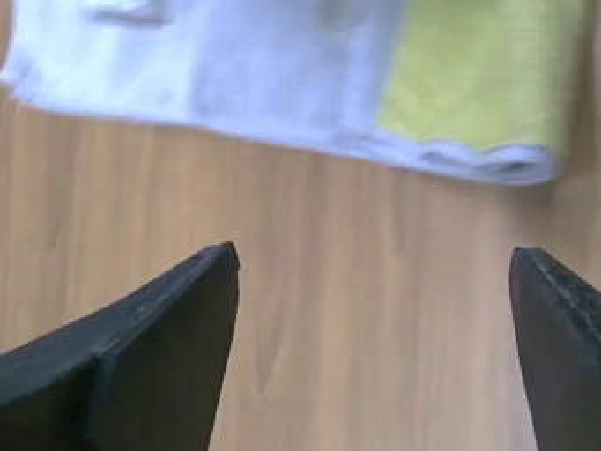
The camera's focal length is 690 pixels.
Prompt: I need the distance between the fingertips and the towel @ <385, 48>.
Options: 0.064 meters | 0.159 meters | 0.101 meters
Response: 0.159 meters

